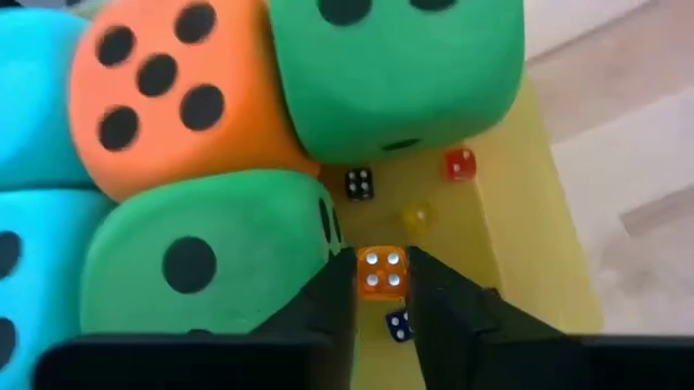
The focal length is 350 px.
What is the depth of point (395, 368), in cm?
16.7
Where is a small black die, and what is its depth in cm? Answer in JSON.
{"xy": [360, 183], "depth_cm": 18.7}
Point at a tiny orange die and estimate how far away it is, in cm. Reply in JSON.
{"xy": [381, 270], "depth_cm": 10.1}
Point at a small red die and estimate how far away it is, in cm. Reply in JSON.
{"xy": [459, 164], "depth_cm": 18.1}
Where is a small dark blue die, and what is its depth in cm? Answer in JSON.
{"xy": [398, 323], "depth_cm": 17.0}
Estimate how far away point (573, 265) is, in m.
0.166
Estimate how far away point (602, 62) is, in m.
0.187
